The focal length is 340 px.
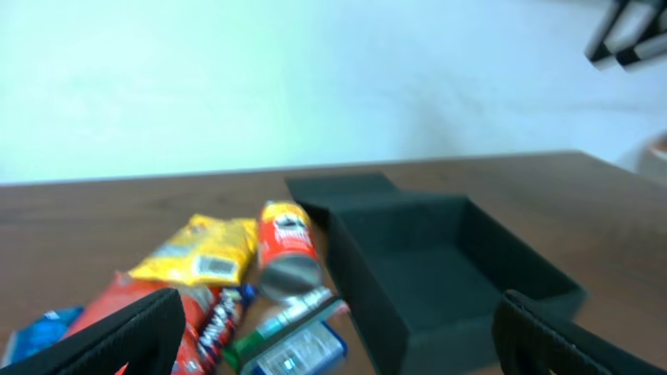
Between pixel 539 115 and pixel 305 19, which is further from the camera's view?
pixel 539 115

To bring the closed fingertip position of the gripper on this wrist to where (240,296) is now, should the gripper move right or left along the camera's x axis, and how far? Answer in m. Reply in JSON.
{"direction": "left", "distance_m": 0.097}

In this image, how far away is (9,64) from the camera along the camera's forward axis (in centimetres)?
48.5

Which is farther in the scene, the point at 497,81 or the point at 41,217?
the point at 497,81

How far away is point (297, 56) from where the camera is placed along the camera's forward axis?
62.2cm

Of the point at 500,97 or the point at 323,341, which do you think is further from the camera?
the point at 500,97

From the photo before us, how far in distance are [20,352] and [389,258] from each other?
36.7 cm

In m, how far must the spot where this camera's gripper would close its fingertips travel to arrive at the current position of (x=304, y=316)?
0.26

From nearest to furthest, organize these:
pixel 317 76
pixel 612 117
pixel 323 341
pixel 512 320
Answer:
pixel 512 320
pixel 323 341
pixel 317 76
pixel 612 117

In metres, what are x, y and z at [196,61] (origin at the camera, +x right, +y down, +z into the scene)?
(-0.236, -0.212, 0.567)

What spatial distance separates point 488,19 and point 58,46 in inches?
30.97

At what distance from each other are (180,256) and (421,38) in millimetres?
611

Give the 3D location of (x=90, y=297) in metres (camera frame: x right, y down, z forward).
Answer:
(-0.253, 0.113, 0.345)

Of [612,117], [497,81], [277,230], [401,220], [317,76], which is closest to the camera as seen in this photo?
[277,230]

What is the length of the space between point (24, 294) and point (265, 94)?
444mm

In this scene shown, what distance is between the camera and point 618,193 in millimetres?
730

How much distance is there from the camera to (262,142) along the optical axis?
65.7 centimetres

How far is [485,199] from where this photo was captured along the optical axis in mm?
637

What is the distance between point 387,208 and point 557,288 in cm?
19.6

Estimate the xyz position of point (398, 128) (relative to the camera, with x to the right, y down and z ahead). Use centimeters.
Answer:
(14.0, -13.3, 75.9)

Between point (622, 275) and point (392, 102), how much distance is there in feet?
1.61

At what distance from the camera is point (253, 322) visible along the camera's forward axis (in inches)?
13.36

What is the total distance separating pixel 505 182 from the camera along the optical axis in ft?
2.35

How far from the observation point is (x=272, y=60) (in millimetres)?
611

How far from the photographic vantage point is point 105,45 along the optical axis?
51.3 centimetres

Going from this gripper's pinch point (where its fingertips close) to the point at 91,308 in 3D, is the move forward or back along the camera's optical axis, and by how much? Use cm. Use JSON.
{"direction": "forward", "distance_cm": 19.1}

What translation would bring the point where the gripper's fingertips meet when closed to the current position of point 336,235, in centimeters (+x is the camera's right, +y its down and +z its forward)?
(0.1, 2.2, 29.4)
